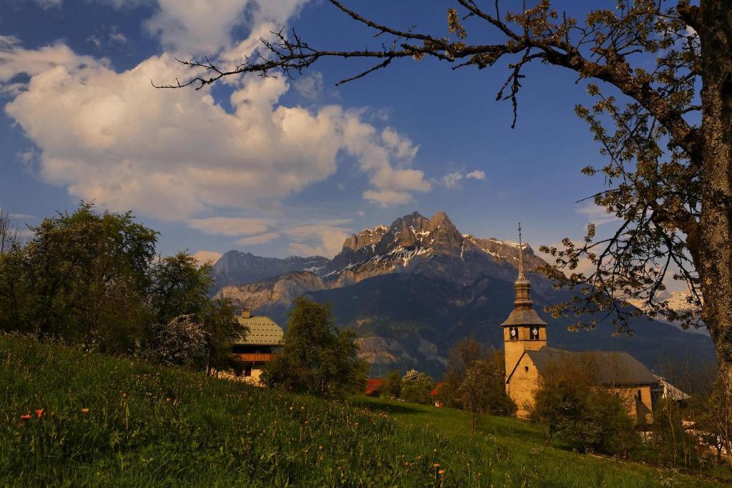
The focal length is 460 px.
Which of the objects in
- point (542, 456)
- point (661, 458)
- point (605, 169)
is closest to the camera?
point (605, 169)

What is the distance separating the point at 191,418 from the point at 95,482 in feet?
6.84

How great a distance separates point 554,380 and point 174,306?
45.8 meters

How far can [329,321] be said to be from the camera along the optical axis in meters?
54.3

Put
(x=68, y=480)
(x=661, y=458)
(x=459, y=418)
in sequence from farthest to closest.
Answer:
(x=459, y=418) > (x=661, y=458) > (x=68, y=480)

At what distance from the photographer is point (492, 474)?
6.48m

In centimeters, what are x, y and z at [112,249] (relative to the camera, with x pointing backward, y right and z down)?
(-5562, -3055, 69)

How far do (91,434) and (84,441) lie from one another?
0.31 ft

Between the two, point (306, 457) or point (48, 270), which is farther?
point (48, 270)

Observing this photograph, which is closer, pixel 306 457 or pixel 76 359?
pixel 306 457

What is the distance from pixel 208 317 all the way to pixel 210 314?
1.31 metres

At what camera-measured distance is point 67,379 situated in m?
7.14

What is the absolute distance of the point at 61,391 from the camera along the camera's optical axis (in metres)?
6.36

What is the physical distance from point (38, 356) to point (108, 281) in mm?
43078

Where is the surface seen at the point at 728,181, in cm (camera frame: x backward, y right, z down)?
(-545, 428, -74)

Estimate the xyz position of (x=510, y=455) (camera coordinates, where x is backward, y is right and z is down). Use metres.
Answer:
(-8.44, 2.63, 3.87)

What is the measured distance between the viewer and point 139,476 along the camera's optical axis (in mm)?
4598

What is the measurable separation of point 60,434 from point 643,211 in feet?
26.4

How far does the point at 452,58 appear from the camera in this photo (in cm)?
611

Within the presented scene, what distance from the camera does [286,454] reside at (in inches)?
218

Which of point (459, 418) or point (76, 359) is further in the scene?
point (459, 418)

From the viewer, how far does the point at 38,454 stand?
4617mm

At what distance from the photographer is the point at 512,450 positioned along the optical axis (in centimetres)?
971
